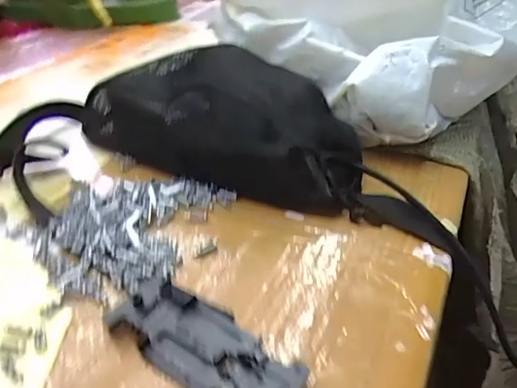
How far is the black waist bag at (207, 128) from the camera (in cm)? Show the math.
Opposite edges: (90, 92), (362, 178)
Physical size ~ 26.0 cm
Size in the image = sqrt((362 - 90)**2 + (178 - 92)**2) = 285 px
Focal length ~ 470 px
Distance = focal length * physical size / size in the image = 470 * 26.0 / 285 = 42.9 cm
